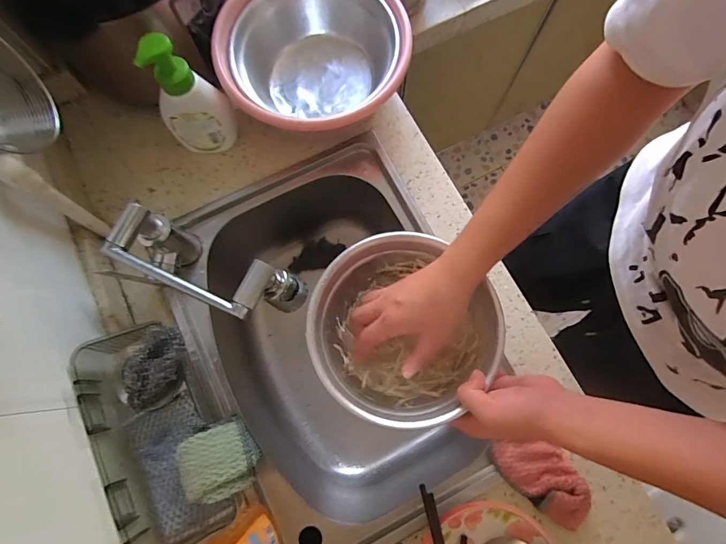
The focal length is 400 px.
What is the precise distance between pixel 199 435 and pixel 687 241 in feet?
1.605

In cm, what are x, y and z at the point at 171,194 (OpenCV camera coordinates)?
(-30.7, -12.5, 64.7)

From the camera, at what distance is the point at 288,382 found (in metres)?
0.776

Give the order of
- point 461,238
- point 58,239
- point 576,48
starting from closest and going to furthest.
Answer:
point 461,238 < point 58,239 < point 576,48

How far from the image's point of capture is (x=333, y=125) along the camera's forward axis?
1.841 ft

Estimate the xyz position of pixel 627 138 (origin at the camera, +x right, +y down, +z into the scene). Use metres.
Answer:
(0.248, -0.125, 0.379)

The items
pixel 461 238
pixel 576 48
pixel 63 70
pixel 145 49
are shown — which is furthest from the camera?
pixel 576 48

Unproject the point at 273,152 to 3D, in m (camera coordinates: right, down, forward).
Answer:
(-0.145, -0.195, 0.657)

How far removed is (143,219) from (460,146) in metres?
1.237

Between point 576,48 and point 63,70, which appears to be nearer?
point 63,70

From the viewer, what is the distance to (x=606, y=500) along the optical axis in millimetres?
538

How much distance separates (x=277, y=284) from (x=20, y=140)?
0.312m

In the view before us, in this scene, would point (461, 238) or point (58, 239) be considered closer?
point (461, 238)

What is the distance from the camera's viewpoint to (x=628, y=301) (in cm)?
49.2

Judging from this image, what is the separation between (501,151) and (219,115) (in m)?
1.118

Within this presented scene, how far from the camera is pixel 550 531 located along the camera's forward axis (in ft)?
1.745

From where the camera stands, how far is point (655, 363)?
474 mm

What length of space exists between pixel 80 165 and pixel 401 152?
52.6cm

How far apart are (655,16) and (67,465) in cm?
63.7

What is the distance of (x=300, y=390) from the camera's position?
777 mm

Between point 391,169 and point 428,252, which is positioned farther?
point 391,169

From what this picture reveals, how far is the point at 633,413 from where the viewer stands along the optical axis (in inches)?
14.42

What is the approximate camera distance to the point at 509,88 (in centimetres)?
130.2
